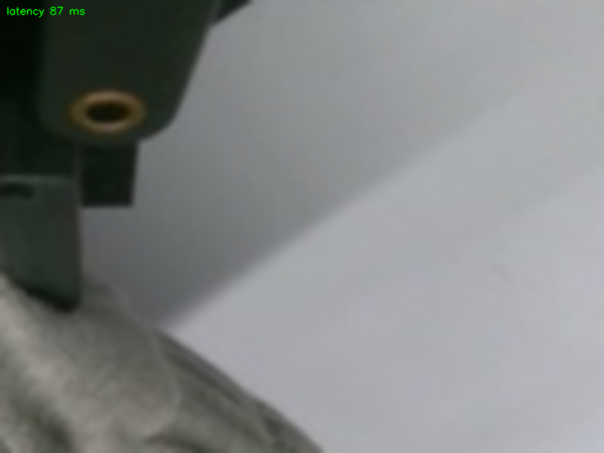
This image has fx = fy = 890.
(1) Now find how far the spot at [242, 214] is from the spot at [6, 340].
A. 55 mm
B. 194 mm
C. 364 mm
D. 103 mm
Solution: D. 103 mm
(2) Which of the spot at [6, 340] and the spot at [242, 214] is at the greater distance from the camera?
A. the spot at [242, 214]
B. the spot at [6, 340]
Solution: A. the spot at [242, 214]
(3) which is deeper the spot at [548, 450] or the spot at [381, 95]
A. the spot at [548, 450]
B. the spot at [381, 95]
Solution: A. the spot at [548, 450]
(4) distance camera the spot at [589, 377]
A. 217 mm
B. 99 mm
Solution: A. 217 mm
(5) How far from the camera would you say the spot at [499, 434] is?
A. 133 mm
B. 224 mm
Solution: B. 224 mm
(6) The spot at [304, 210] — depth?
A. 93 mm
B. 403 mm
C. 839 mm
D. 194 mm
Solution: D. 194 mm
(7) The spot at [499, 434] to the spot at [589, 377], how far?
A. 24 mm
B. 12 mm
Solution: A. 24 mm
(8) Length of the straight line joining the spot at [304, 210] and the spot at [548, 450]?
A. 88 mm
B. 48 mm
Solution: A. 88 mm
